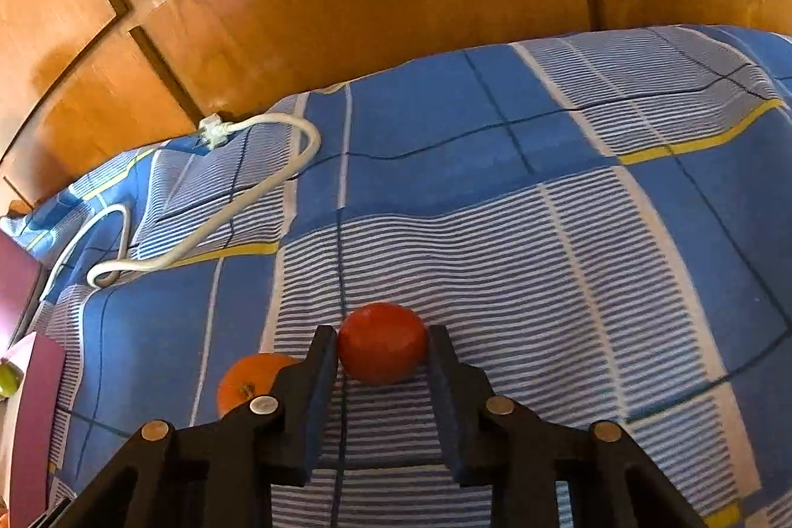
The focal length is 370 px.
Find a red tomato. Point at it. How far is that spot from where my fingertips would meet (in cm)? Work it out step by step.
Where the fingertips would meet: at (383, 338), depth ≈ 12.9 cm
Red tomato: at (383, 342), depth ≈ 11.1 cm
Forward = object depth - fingertip depth = 11.1 - 12.9 = -1.8 cm
Right of the fingertips ≈ 0.0 cm
Down from the fingertips ≈ -0.4 cm
Distance = √(forward² + right² + down²) = √((-1.8)² + 0.0² + (-0.4)²) = 1.8 cm
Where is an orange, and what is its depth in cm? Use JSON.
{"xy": [251, 379], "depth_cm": 10.9}
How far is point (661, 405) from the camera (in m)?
0.08
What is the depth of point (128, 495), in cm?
4.6
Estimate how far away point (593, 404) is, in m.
0.09
